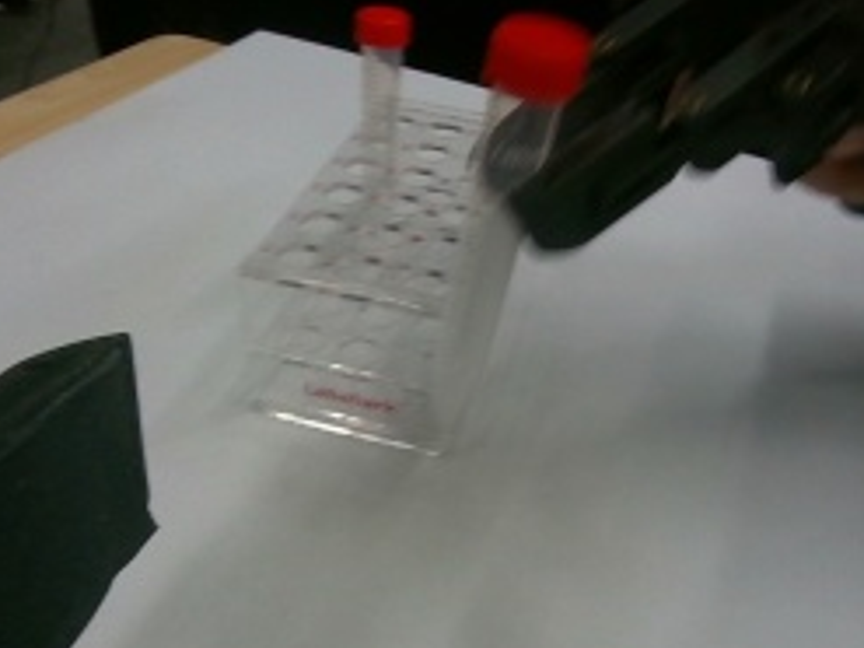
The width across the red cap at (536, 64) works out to 2.0 centimetres.
